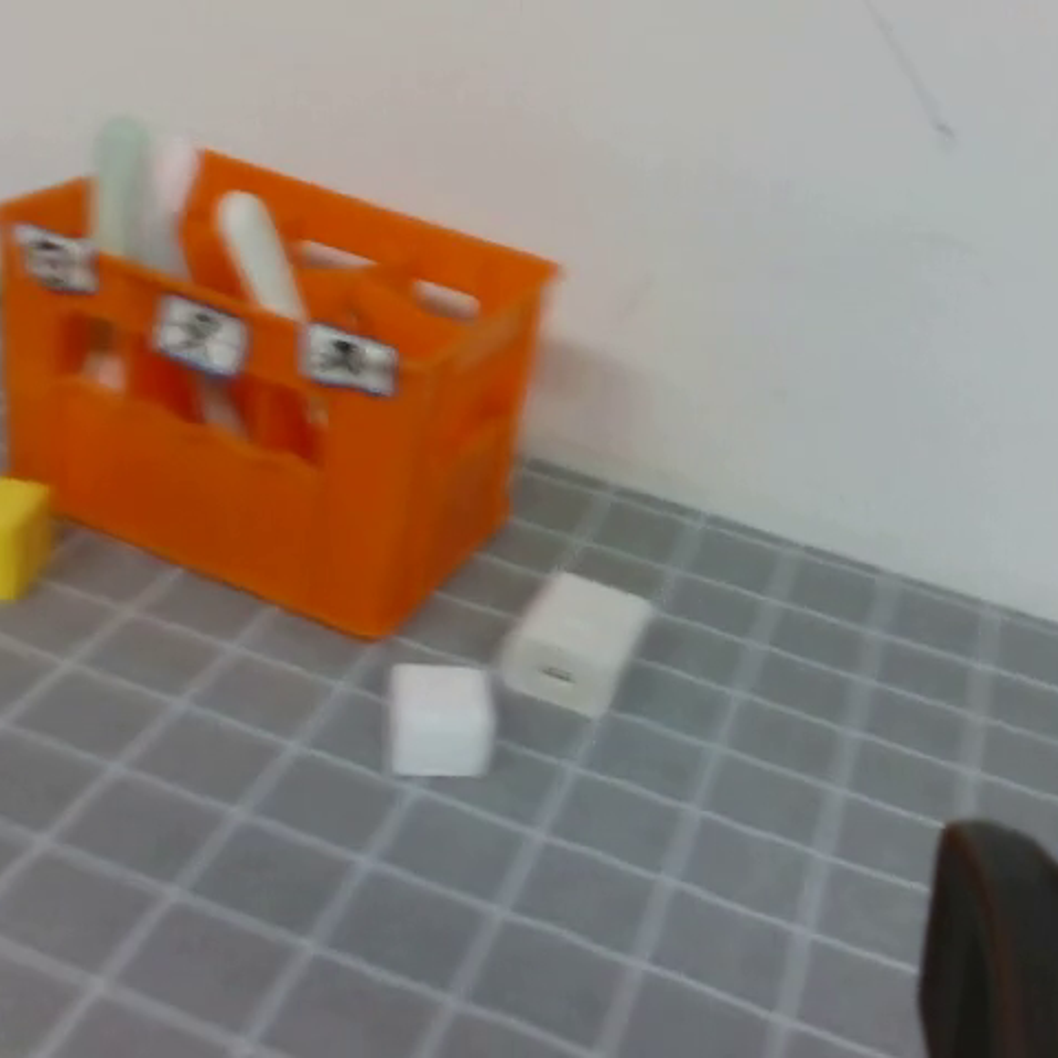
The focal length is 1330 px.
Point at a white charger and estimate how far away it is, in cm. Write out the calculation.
Location: (569, 649)
Endpoints: (524, 619), (625, 666)
Apparent size = sqrt((625 - 524)**2 + (666 - 619)**2) = 111 px
True size ~ 4.5 cm
Depth = focal length * true size / apparent size = 1330 * 4.5 / 111 = 53.9 cm
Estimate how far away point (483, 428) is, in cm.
57.3
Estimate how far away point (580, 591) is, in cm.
56.2
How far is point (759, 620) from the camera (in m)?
0.619
